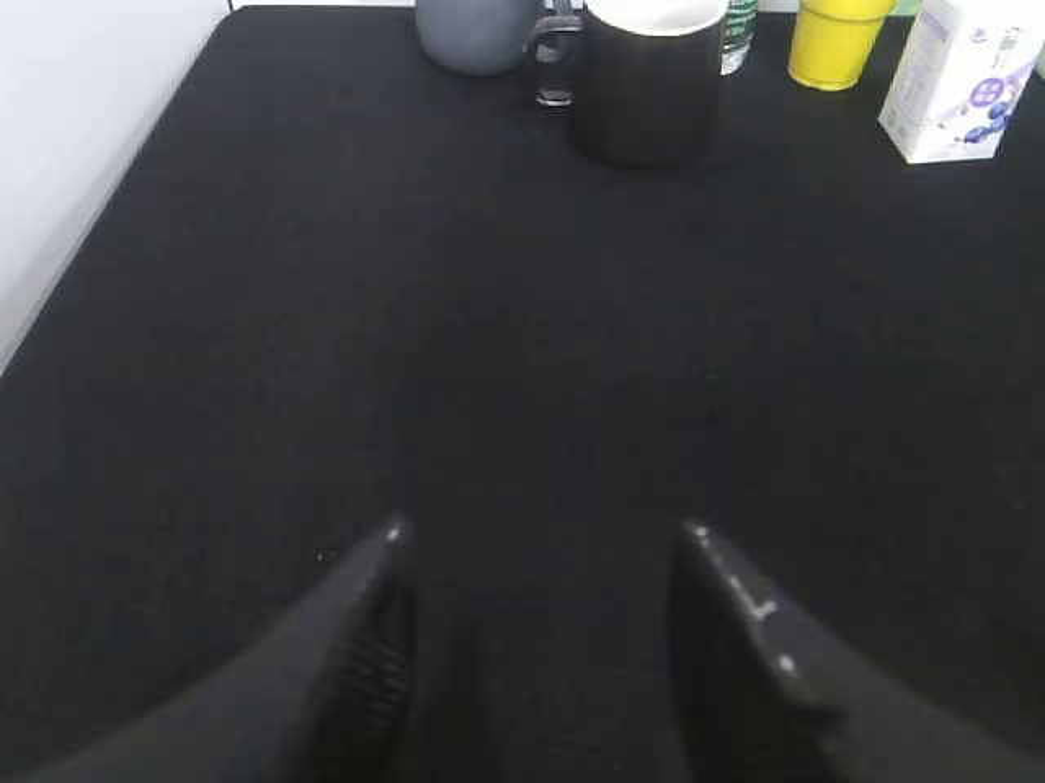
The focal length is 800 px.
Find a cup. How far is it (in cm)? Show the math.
Position in the image: (836, 31)
Opposite edges: (796, 33), (873, 48)
Size in the image = √((873 - 796)² + (48 - 33)²) = 78 px
Real size ≈ 5.0 cm
Depth = focal length · real size / size in the image = 800 · 5.0 / 78 = 51.3 cm
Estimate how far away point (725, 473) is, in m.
0.335
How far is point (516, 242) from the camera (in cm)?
43.6
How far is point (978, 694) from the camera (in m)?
0.275
